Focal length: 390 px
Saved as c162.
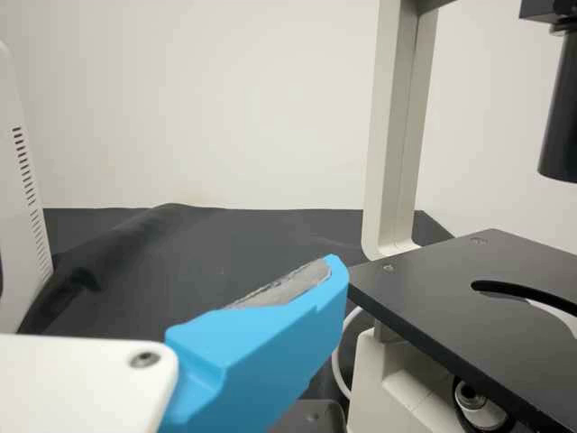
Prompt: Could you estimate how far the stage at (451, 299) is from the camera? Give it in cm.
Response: ~28.2 centimeters.

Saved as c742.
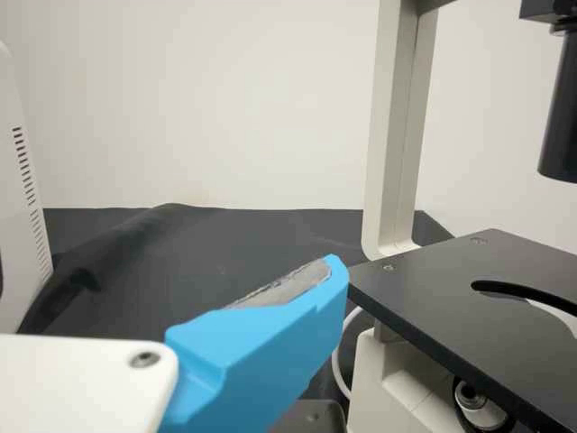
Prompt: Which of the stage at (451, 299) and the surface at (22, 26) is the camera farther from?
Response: The surface at (22, 26).

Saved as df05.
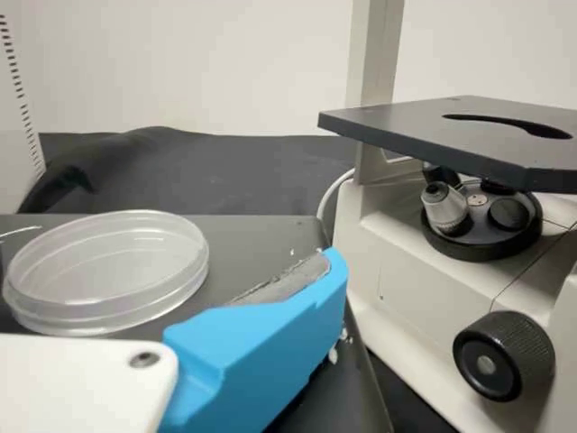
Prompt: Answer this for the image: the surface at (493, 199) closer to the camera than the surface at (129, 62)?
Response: Yes.

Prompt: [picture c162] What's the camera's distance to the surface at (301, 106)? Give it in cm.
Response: ~105.1 centimeters.

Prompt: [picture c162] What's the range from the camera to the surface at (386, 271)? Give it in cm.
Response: ~32.5 centimeters.

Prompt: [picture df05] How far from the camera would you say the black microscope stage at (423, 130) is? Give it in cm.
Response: ~26.1 centimeters.

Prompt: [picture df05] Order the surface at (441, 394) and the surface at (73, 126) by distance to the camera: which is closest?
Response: The surface at (441, 394).

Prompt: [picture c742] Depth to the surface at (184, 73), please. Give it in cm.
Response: ~104.3 centimeters.

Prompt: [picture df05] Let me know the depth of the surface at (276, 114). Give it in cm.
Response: ~113.2 centimeters.

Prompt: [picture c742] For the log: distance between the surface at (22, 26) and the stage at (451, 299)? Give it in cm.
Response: ~123.9 centimeters.

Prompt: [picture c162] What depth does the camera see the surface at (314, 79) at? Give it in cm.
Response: ~102.7 centimeters.

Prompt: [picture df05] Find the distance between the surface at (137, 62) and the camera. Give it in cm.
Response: ~108.6 centimeters.

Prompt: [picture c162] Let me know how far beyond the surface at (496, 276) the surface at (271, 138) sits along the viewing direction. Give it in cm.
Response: ~76.1 centimeters.

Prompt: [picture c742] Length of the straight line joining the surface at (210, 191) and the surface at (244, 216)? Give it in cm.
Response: ~12.2 centimeters.

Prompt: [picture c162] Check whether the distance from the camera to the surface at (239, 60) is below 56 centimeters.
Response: No.

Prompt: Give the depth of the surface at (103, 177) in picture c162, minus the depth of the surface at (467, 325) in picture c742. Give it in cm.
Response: 90.8 centimeters.

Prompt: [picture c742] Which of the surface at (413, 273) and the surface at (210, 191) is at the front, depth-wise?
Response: The surface at (413, 273).

